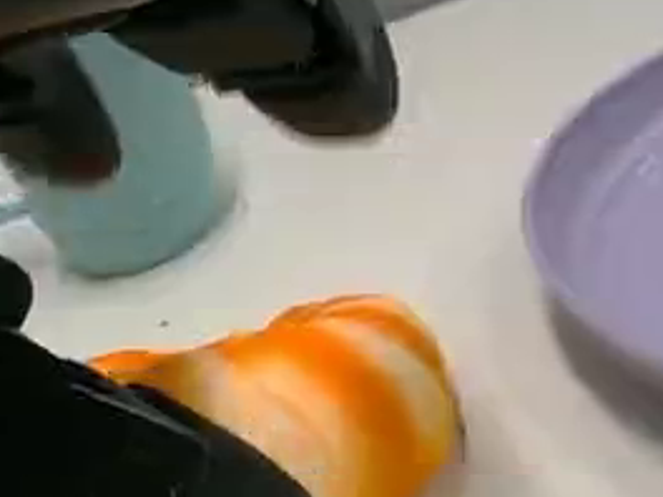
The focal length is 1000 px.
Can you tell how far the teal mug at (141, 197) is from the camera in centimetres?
33.8

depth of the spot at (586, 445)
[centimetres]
22.2

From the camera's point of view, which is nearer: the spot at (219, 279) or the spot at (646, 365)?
spot at (646, 365)

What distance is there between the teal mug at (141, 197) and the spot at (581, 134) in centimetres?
14.4

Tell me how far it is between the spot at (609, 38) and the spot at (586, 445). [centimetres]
22.2

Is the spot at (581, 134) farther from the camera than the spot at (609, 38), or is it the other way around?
spot at (609, 38)

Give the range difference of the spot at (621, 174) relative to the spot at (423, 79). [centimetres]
-13.2

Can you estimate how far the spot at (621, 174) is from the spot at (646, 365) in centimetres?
9.9

